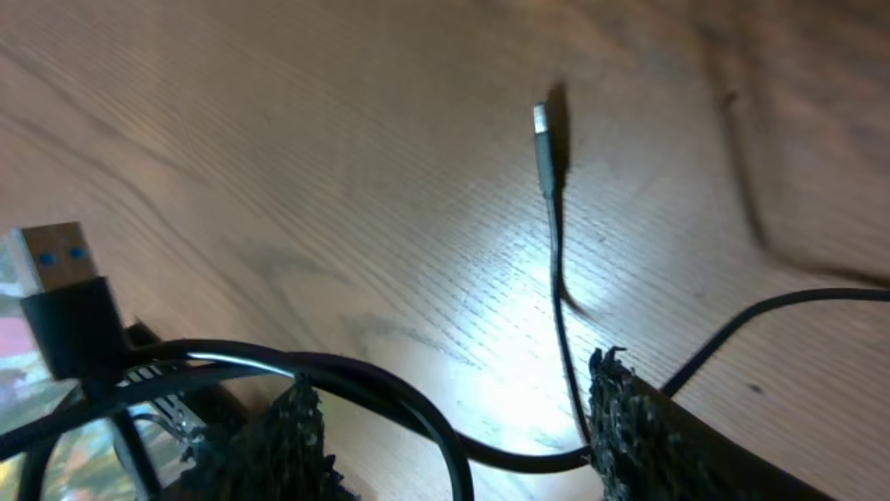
Measured only along the gripper's pointing direction, how far away from the fingertips is the small plug at [545, 139], in millimetres? Roughly is fine. Write numbers in words.
one hundred forty-five millimetres
Determine whether the gripper is lined up with the small plug at [545, 139] to a tolerance of 20 millimetres.
no
